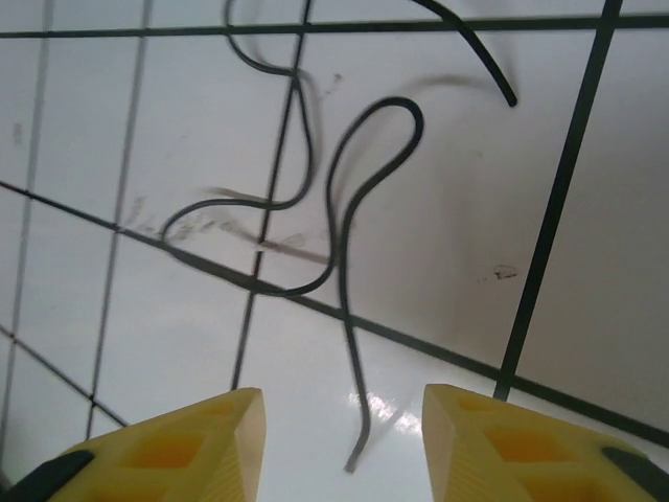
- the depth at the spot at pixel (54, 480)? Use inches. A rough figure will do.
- 2 in
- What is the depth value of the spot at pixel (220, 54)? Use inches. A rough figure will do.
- 7 in
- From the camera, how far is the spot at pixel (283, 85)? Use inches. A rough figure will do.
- 6 in
